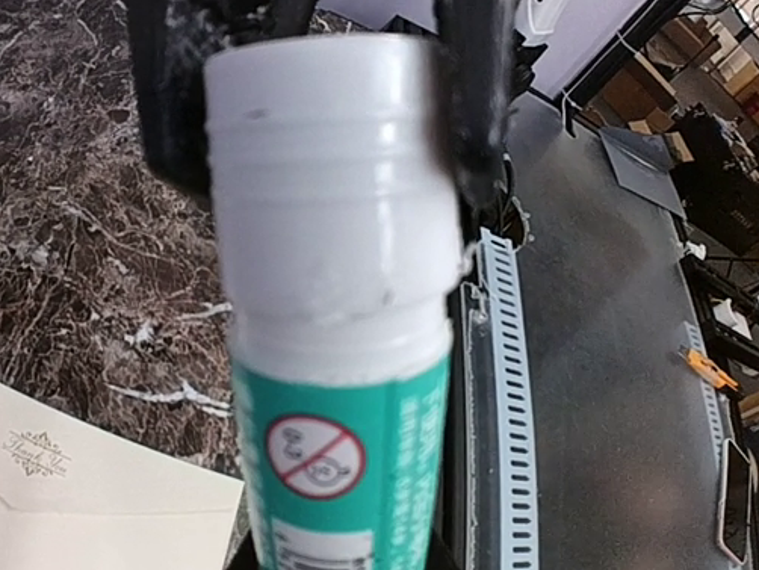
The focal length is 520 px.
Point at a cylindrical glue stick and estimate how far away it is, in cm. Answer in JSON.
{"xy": [336, 210], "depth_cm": 4.0}
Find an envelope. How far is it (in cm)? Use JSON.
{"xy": [34, 510], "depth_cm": 20.8}
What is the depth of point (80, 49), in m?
0.38
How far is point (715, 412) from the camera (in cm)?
51.5
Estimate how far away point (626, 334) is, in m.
0.50
